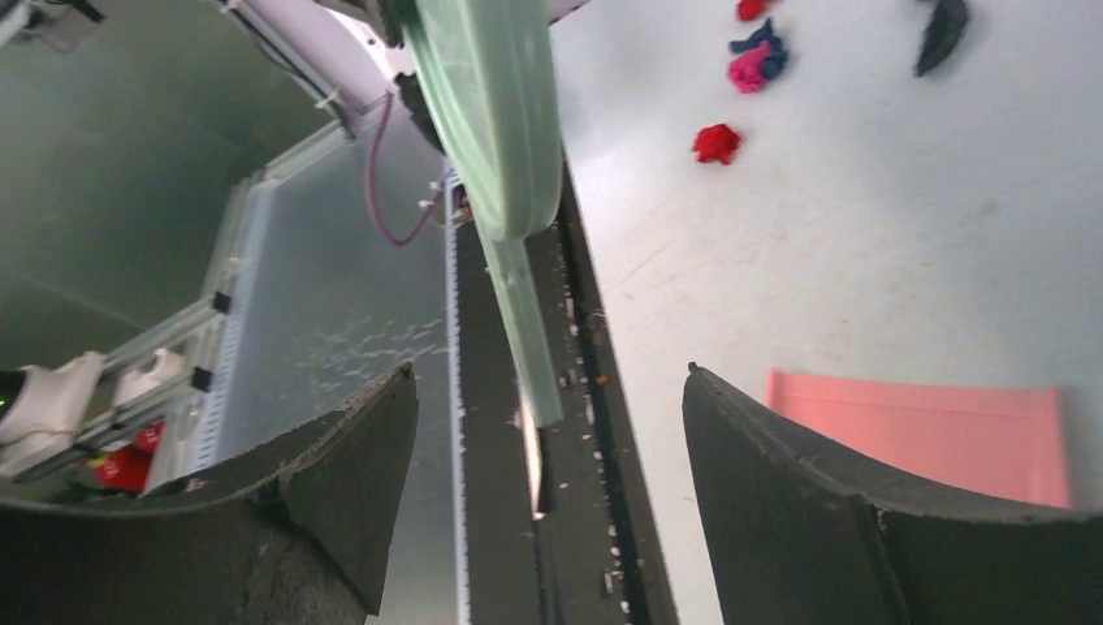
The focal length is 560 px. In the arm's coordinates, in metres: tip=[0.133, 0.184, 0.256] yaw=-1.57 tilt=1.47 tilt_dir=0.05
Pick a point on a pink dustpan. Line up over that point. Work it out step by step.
Pink dustpan: pixel (970, 436)
Where the gripper would land: (743, 538)
Error right in the image ≈ 0.131 m
Error up in the image ≈ 0.040 m
Image right, in the arm's axes = (cos(yaw), sin(yaw)) = (cos(-1.57), sin(-1.57)) = (0.001, -1.000)
Image up, in the arm's axes = (-sin(yaw), cos(yaw)) = (1.000, 0.001)
Move = error right × image right + error up × image up = 0.131 × (0.001, -1.000) + 0.040 × (1.000, 0.001) = (0.040, -0.131) m
Goal = tip + move = (0.133, 0.184) + (0.040, -0.131) = (0.173, 0.053) m
Distance to move = √(0.040² + (-0.131)²) = 0.137 m
Lined up already (within 0.02 m)? 0.137 ≥ 0.02, so no
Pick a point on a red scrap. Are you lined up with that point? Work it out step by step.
Red scrap: pixel (718, 139)
Where the gripper would land: (743, 538)
Error right in the image ≈ 0.039 m, after correcting for the viewing angle (in raw pixels, the point is left of the landing spot)
Error up in the image ≈ 0.308 m
Image right, in the arm's axes = (cos(yaw), sin(yaw)) = (cos(-1.57), sin(-1.57)) = (0.001, -1.000)
Image up, in the arm's axes = (-sin(yaw), cos(yaw)) = (1.000, 0.001)
Move = error right × image right + error up × image up = 0.039 × (0.001, -1.000) + 0.308 × (1.000, 0.001) = (0.308, -0.039) m
Goal = tip + move = (0.133, 0.184) + (0.308, -0.039) = (0.441, 0.145) m
Distance to move = √(0.308² + (-0.039)²) = 0.310 m
Lined up (within 0.02 m)? 0.310 ≥ 0.02, so no
